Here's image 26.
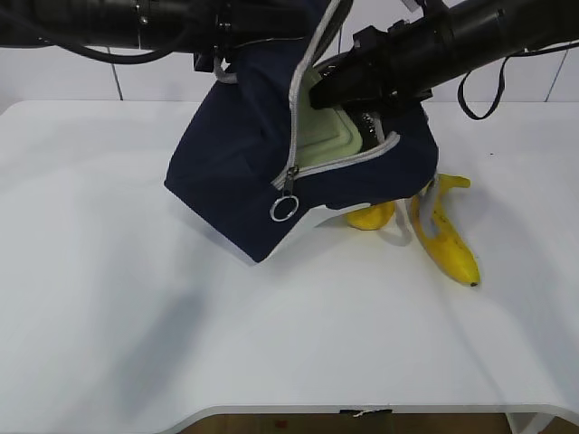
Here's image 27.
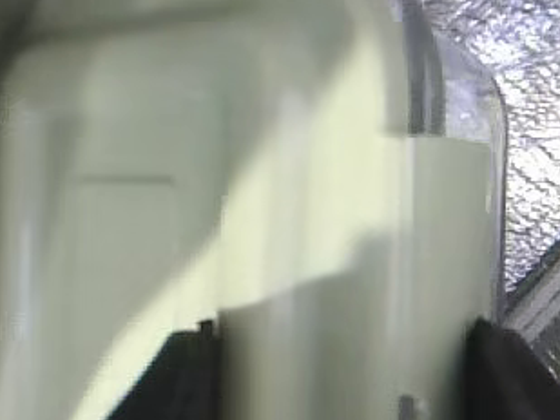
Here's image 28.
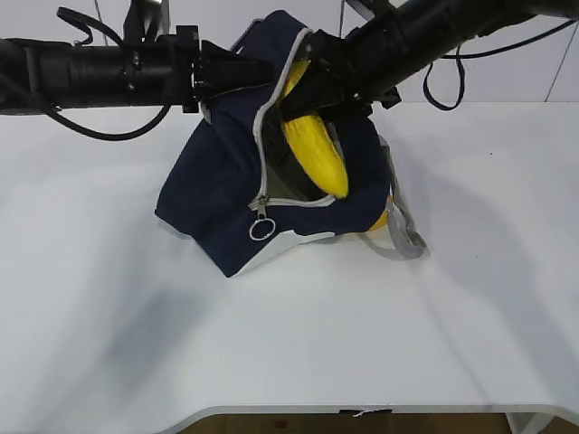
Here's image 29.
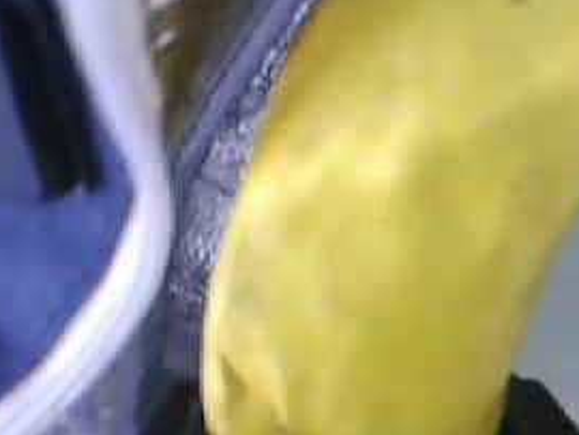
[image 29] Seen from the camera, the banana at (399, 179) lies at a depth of 9.2 centimetres.
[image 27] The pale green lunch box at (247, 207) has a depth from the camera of 10.9 centimetres.
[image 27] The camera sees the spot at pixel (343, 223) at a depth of 10.0 centimetres.
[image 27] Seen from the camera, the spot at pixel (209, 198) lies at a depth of 11.6 centimetres.
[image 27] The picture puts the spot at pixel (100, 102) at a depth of 13.1 centimetres.
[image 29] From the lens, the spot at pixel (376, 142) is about 9.2 centimetres away.
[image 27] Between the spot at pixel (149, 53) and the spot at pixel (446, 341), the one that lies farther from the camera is the spot at pixel (149, 53).
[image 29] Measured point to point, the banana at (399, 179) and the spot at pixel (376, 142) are 0.4 centimetres apart.
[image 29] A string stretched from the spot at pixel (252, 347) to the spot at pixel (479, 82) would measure 3.2 centimetres.
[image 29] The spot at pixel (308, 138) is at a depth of 9.5 centimetres.
